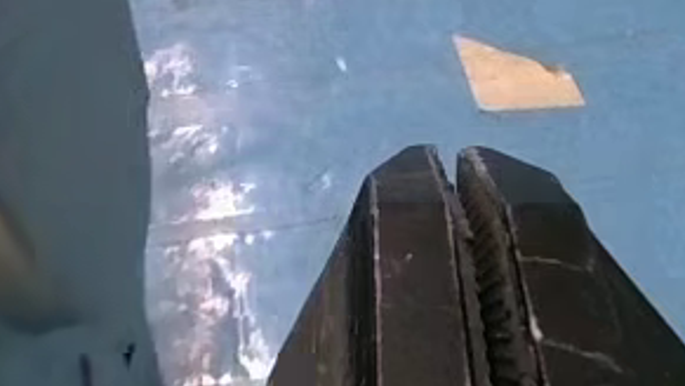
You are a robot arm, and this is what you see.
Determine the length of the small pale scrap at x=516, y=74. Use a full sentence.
In the real world, the longest dimension of the small pale scrap at x=516, y=74 is about 2.9 cm.
